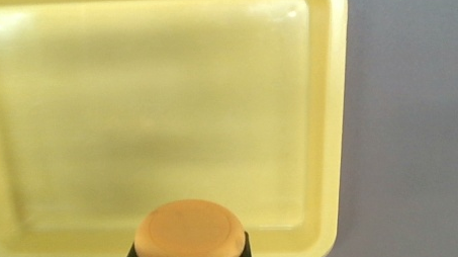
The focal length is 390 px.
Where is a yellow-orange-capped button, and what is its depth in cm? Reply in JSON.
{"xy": [189, 239], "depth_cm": 13.0}
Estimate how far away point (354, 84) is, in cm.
32.8
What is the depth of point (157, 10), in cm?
32.0
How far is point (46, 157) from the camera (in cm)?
36.2
